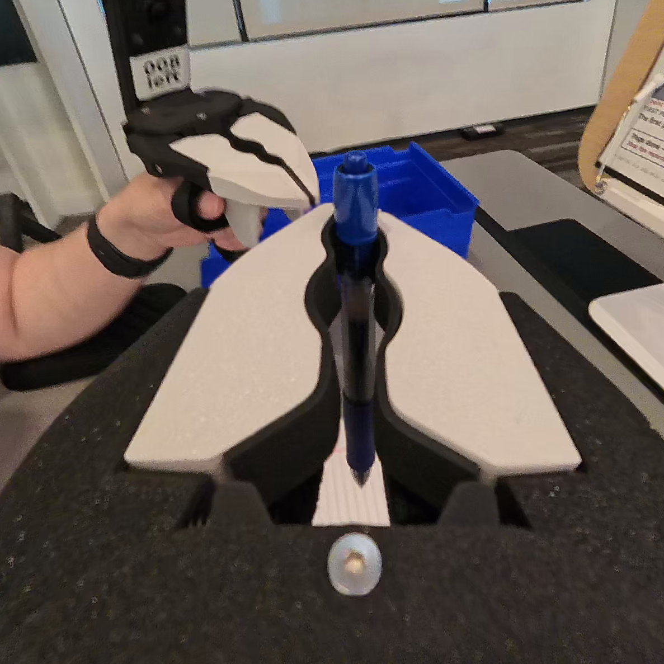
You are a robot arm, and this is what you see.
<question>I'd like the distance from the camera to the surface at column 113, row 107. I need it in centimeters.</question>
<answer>Approx. 251.0 cm</answer>
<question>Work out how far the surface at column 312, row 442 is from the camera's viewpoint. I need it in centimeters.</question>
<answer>Approx. 7.5 cm</answer>
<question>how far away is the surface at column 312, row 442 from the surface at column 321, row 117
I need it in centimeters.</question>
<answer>Approx. 301.7 cm</answer>
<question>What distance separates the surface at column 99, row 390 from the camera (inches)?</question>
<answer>Approx. 3.0 in</answer>
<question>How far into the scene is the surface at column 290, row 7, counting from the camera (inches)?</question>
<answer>Approx. 92.8 in</answer>
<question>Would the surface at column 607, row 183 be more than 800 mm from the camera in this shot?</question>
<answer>No</answer>
